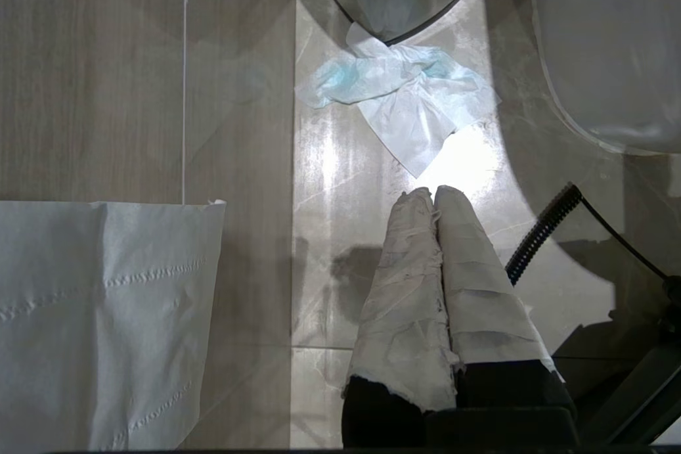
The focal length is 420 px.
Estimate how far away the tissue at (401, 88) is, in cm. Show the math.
Real size ~ 14.0 cm
Opposite edges: (373, 130), (430, 46)
Size in pixels = sqrt((430 - 373)**2 + (130 - 46)**2) = 102 px
Depth = focal length * real size / size in pixels = 420 * 14.0 / 102 = 57.6 cm
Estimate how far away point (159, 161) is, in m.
0.303
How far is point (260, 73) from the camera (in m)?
0.479
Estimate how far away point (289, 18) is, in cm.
57.1
